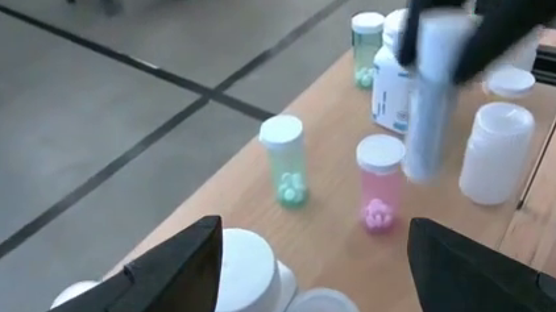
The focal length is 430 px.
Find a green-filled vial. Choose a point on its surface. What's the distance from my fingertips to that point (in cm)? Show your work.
Where the fingertips would meet: at (324, 238), depth: about 11.0 cm
Green-filled vial: at (279, 133), depth: about 25.9 cm
Forward = object depth - fingertip depth = 25.9 - 11.0 = 14.9 cm
Right of the fingertips: about -1.3 cm
Down from the fingertips: about -3.8 cm
Total distance = sqrt(forward^2 + right^2 + down^2) = sqrt(14.9^2 + (-1.3)^2 + (-3.8)^2) = 15.4 cm
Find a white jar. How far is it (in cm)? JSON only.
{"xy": [257, 290], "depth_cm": 16.0}
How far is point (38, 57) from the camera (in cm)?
272.0
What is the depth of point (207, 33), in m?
2.677
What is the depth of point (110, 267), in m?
1.477
